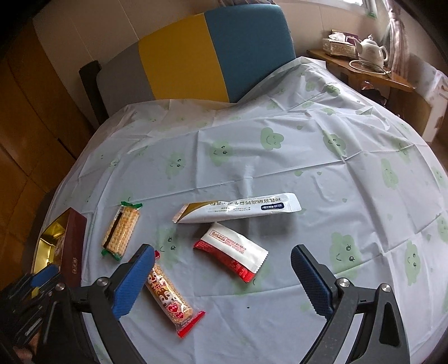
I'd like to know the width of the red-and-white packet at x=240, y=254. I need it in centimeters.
4.1 cm or so.
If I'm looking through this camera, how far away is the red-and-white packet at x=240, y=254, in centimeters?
18.8 cm or so.
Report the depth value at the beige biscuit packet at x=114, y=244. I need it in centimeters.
The depth is 23.5 cm.
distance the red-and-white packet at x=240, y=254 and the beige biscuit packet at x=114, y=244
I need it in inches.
Straight line: 8.0 in.
